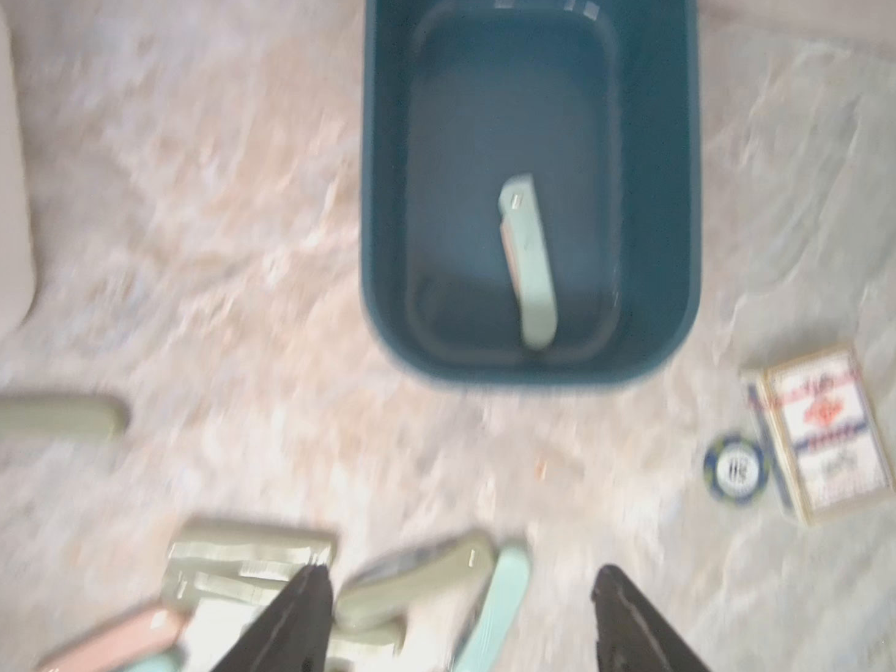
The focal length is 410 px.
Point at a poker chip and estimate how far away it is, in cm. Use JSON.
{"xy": [738, 469], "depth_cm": 25.9}
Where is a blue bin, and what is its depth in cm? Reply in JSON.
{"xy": [530, 62], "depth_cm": 27.2}
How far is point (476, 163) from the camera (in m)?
0.269
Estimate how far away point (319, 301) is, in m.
0.267
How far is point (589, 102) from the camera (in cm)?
27.0
